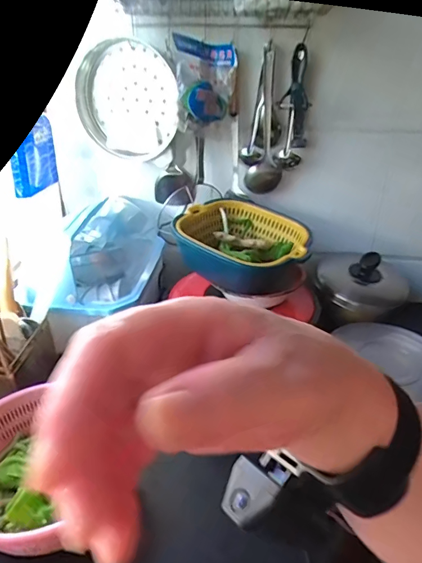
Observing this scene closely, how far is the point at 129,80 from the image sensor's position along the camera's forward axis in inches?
34.59

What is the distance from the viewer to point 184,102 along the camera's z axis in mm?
798

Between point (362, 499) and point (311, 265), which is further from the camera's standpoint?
point (311, 265)

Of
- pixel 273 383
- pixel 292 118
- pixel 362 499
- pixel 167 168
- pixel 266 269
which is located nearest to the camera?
pixel 273 383

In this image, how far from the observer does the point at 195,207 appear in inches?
35.07

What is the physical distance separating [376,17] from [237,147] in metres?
0.381

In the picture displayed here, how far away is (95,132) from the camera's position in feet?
3.068

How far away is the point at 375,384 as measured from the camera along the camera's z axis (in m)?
0.214

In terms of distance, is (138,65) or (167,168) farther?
(167,168)

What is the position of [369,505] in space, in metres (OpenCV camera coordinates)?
(0.086, 0.122, 0.231)

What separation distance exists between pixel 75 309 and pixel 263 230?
43.0 centimetres

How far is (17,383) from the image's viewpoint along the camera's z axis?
709 mm

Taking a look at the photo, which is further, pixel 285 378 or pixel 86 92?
pixel 86 92

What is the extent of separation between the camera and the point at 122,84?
2.909 feet

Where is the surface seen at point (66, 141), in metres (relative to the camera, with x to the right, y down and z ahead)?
(-0.324, -0.313, 0.953)

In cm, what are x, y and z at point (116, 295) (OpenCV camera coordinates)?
(-19.0, 2.9, 85.7)

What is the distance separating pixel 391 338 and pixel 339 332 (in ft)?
0.347

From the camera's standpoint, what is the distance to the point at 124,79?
87.9 cm

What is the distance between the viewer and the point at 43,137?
2.890 feet

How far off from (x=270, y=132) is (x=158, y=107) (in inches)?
9.44

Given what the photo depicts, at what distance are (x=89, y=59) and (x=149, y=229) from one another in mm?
371

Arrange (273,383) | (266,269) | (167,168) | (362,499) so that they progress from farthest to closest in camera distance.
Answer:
(167,168) → (266,269) → (362,499) → (273,383)

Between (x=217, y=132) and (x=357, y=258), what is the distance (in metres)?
0.428
